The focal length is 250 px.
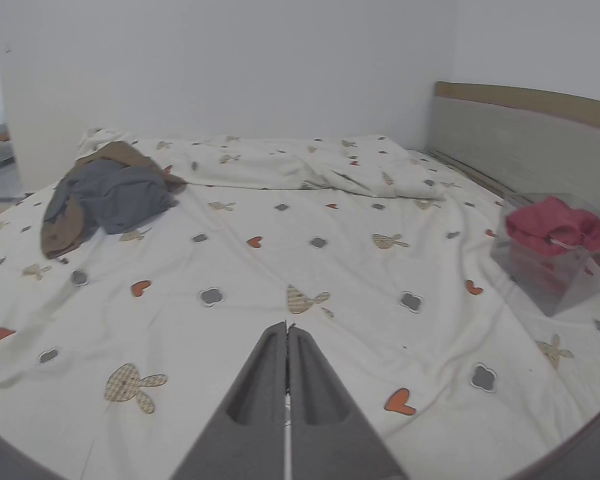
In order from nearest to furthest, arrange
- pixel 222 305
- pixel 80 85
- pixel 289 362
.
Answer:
1. pixel 289 362
2. pixel 222 305
3. pixel 80 85

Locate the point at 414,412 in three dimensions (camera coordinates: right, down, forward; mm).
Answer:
(136, 207, 254)

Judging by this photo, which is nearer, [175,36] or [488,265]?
[488,265]

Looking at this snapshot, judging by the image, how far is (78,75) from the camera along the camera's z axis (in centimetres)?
93.3

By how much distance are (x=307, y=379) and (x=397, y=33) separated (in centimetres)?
154.5

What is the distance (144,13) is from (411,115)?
1.607m

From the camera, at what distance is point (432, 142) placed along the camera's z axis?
4.205 ft

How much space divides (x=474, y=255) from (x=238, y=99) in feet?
3.979

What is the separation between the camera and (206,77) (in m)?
1.042

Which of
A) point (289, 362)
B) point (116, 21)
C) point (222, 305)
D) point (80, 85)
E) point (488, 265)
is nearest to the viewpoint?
point (289, 362)

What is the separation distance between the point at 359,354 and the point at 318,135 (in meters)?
1.172

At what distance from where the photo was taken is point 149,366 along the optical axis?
286 mm

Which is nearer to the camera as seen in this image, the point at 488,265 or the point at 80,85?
the point at 488,265

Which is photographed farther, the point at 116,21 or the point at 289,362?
the point at 116,21

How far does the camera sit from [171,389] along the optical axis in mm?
267

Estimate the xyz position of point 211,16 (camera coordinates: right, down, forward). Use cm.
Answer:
(-42.9, -108.7, 87.3)

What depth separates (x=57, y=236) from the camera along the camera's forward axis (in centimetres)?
47.2

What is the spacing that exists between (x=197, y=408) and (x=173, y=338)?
11.5cm

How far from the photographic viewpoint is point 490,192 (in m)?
0.840

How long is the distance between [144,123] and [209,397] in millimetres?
1420

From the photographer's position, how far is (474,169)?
98.7cm

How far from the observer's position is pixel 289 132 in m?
1.235

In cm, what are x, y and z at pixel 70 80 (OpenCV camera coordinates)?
(-140.6, -92.4, 93.7)
